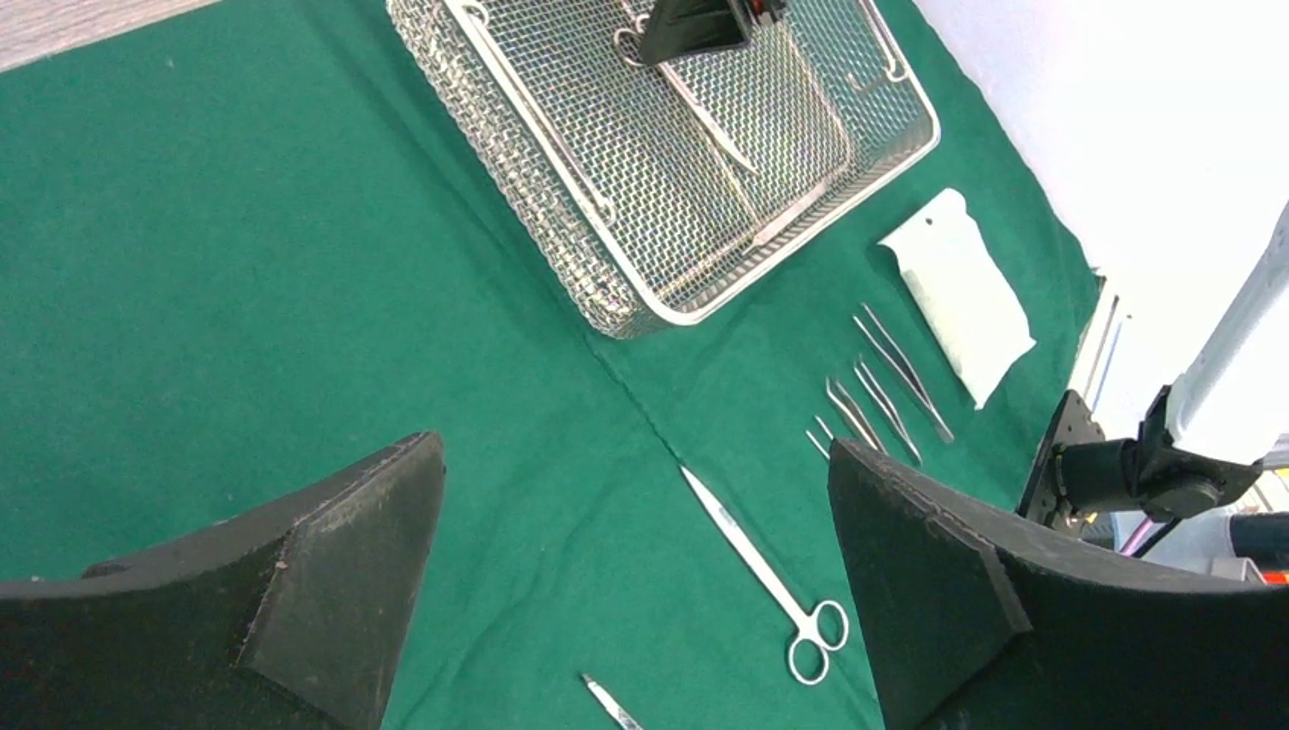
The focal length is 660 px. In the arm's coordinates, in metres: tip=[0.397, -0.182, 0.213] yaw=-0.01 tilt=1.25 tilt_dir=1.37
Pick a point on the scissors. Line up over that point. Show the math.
Scissors: pixel (807, 619)
Where the gripper would land: (433, 523)
Offset right in the image ≈ 0.236 m
Offset up in the image ≈ -0.047 m
Image right, in the arm's axes = (cos(yaw), sin(yaw)) = (cos(-0.01), sin(-0.01)) = (1.000, -0.010)
Image up, in the arm's axes = (-sin(yaw), cos(yaw)) = (0.010, 1.000)
Move = offset right × image right + offset up × image up = 0.236 × (1.000, -0.010) + (-0.047) × (0.010, 1.000) = (0.236, -0.049) m
Target = tip + move = (0.397, -0.182) + (0.236, -0.049) = (0.633, -0.231) m
Distance to move = √(0.236² + (-0.049)²) = 0.241 m
Lined up already (within 0.02 m)? 0.241 ≥ 0.02, so no
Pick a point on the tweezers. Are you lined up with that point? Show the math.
Tweezers: pixel (897, 361)
Where the gripper would land: (433, 523)
Offset right in the image ≈ 0.349 m
Offset up in the image ≈ 0.143 m
Image right, in the arm's axes = (cos(yaw), sin(yaw)) = (cos(-0.01), sin(-0.01)) = (1.000, -0.010)
Image up, in the arm's axes = (-sin(yaw), cos(yaw)) = (0.010, 1.000)
Move = offset right × image right + offset up × image up = 0.349 × (1.000, -0.010) + 0.143 × (0.010, 1.000) = (0.350, 0.140) m
Target = tip + move = (0.397, -0.182) + (0.350, 0.140) = (0.747, -0.042) m
Distance to move = √(0.350² + 0.140²) = 0.377 m
Lined up (within 0.02 m)? 0.377 ≥ 0.02, so no
